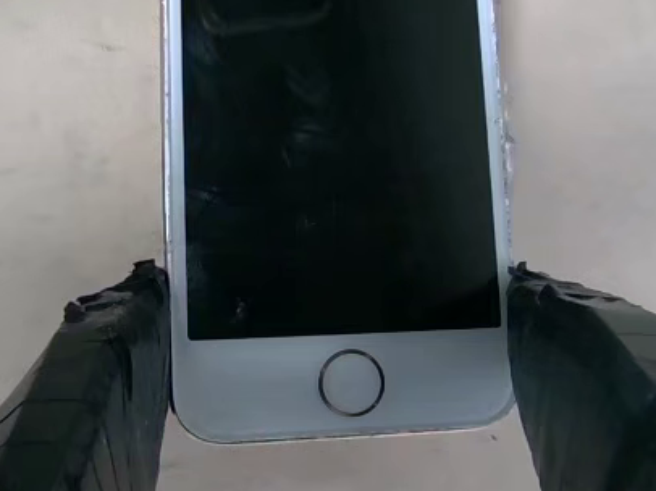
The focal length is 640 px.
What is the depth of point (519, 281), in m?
0.10
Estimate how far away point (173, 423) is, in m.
0.11
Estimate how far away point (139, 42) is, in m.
0.12
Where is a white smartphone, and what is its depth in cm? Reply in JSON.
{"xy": [336, 217], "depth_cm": 10.0}
